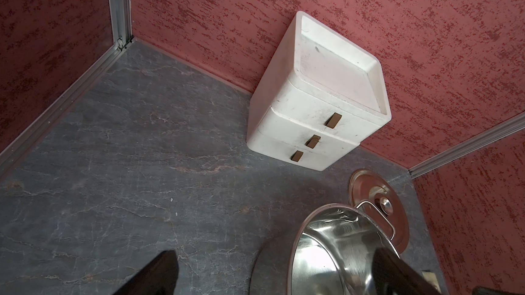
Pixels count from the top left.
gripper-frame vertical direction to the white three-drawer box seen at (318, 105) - Down
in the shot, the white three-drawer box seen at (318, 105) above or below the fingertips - Above
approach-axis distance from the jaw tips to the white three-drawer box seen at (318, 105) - 13.9 in
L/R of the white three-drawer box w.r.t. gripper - Right
